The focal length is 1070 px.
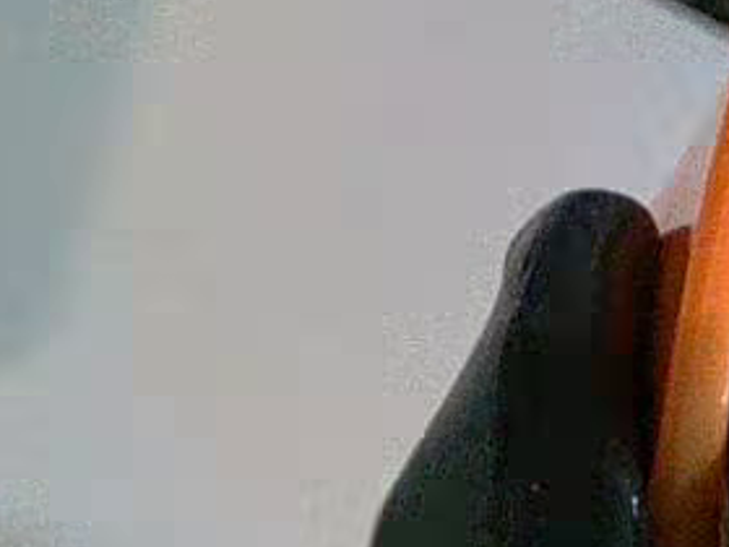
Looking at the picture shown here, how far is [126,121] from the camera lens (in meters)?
0.351

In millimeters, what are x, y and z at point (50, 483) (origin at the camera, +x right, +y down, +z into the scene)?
(-68, 46, 255)

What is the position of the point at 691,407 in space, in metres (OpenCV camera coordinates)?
(0.021, 0.009, 0.066)

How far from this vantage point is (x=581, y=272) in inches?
3.03

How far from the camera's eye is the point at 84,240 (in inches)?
12.19

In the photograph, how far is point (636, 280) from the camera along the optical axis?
0.256 ft

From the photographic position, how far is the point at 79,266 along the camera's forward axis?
0.302 meters

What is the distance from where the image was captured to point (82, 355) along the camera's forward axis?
0.927 ft

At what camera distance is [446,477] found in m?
0.066

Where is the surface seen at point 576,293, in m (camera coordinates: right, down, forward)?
(0.015, 0.001, 0.075)

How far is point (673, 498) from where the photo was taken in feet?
0.212

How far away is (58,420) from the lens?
0.268 metres
